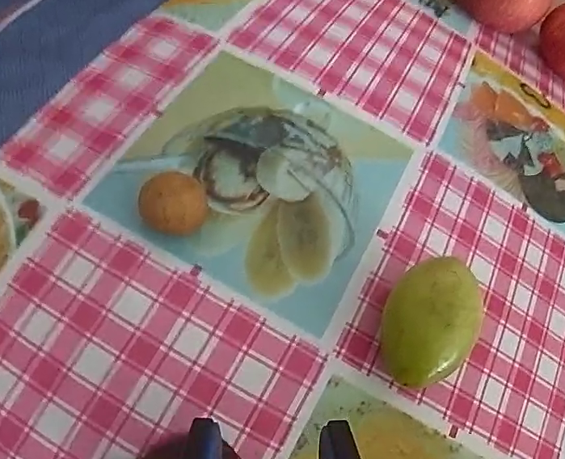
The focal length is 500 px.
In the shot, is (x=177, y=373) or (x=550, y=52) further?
(x=550, y=52)

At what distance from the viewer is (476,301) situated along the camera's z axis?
17.5 centimetres

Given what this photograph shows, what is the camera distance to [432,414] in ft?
0.600

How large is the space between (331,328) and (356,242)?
0.042m

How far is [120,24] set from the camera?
9.92 inches

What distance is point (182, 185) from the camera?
0.598ft

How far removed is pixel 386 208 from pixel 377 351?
6.9 centimetres

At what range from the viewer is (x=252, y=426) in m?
0.167

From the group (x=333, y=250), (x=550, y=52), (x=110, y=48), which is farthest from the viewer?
(x=550, y=52)

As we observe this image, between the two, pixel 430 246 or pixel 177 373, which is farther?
pixel 430 246

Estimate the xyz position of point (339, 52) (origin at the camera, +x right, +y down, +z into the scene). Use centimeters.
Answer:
(3.3, -10.2, 26.9)

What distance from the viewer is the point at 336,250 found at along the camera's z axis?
209 millimetres

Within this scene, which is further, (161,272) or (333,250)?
(333,250)

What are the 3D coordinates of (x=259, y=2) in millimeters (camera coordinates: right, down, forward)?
(-12, -138, 279)

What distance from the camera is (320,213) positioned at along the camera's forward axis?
0.216 metres

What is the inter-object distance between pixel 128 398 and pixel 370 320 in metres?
0.100

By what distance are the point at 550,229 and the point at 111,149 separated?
0.742ft

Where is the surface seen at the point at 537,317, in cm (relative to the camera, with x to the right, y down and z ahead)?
(12.5, 3.9, 21.7)

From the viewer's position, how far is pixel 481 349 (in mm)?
203

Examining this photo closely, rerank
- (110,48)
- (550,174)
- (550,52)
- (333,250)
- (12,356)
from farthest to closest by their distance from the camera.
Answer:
(550,52)
(550,174)
(110,48)
(333,250)
(12,356)

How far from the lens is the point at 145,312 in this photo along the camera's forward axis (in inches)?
7.03

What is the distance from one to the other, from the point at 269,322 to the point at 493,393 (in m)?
0.104

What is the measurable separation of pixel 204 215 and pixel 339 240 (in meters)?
0.059
